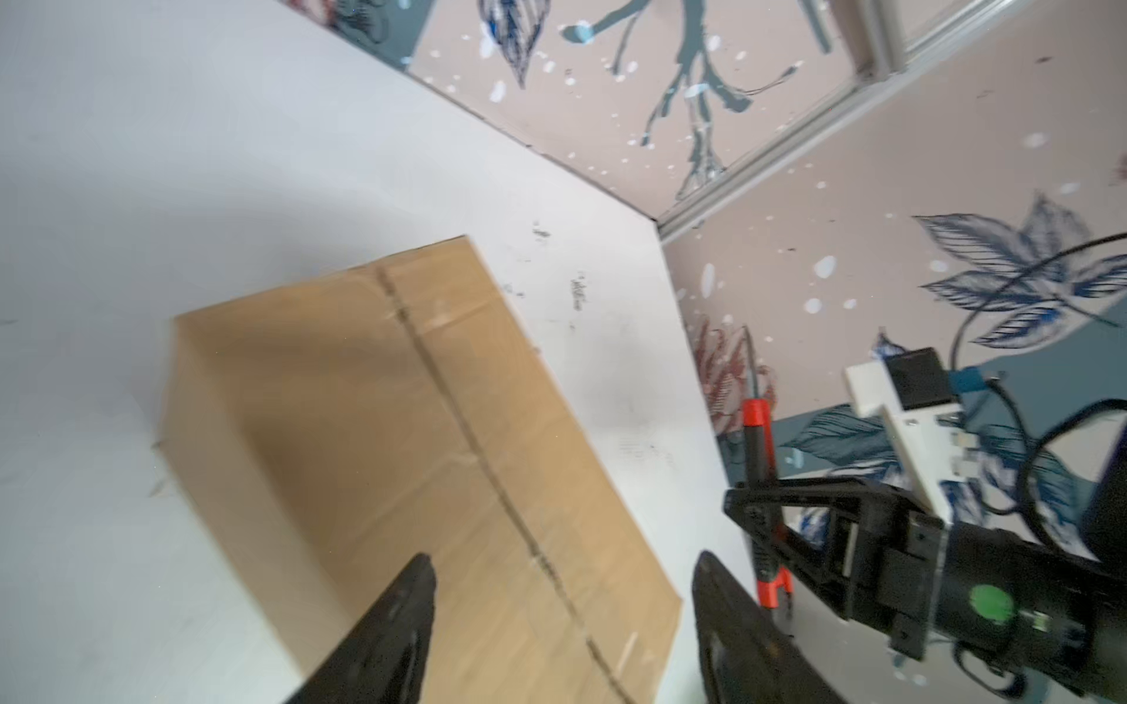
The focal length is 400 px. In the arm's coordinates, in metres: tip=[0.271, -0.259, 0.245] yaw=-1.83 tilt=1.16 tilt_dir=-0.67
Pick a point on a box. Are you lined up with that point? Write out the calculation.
Box: at (373, 433)
Where the gripper would land, going straight down: (298, 588)
Error right in the image ≈ -0.026 m, ignoring height (the point only appears right of the landing spot because of the viewpoint)
Error up in the image ≈ 0.044 m
Image right, in the arm's axes = (cos(yaw), sin(yaw)) = (cos(-1.83), sin(-1.83)) = (-0.256, -0.967)
Image up, in the arm's axes = (-sin(yaw), cos(yaw)) = (0.967, -0.256)
Move = error right * image right + error up * image up = -0.026 * (-0.256, -0.967) + 0.044 * (0.967, -0.256) = (0.049, 0.014) m
Goal = tip + move = (0.271, -0.259) + (0.049, 0.014) = (0.320, -0.245) m
Length of the move = sqrt(0.049^2 + 0.014^2) = 0.051 m
Lined up (within 0.02 m)? 0.051 >= 0.02, so no
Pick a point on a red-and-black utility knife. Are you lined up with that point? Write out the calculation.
Red-and-black utility knife: at (761, 475)
Where the gripper would land, going straight down: (298, 588)
Error right in the image ≈ 0.204 m
Error up in the image ≈ 0.056 m
Image right, in the arm's axes = (cos(yaw), sin(yaw)) = (cos(-1.83), sin(-1.83)) = (-0.256, -0.967)
Image up, in the arm's axes = (-sin(yaw), cos(yaw)) = (0.967, -0.256)
Move = error right * image right + error up * image up = 0.204 * (-0.256, -0.967) + 0.056 * (0.967, -0.256) = (0.002, -0.212) m
Goal = tip + move = (0.271, -0.259) + (0.002, -0.212) = (0.273, -0.471) m
Length of the move = sqrt(0.002^2 + (-0.212)^2) = 0.212 m
Lined up (within 0.02 m)? 0.212 >= 0.02, so no
